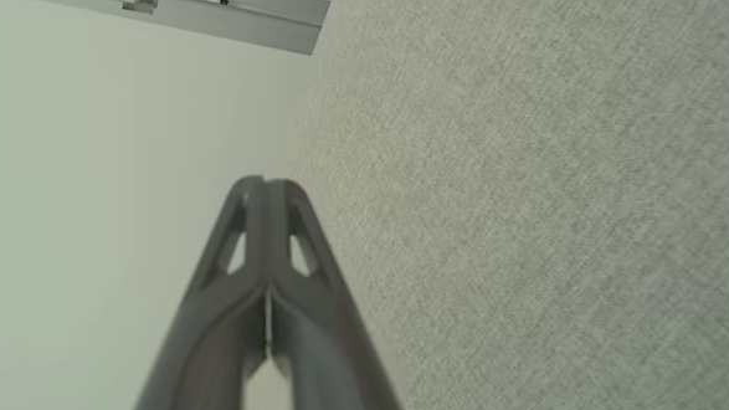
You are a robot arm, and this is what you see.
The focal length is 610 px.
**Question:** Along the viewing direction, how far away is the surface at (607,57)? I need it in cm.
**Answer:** 18.2

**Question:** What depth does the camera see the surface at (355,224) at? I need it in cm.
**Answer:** 30.6

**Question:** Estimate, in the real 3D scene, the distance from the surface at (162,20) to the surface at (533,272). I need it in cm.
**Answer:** 51.2

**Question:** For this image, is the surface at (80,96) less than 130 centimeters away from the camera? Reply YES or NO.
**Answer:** YES

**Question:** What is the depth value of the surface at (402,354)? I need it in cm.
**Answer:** 25.4

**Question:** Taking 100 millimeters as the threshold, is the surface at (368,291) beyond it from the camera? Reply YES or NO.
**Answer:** YES

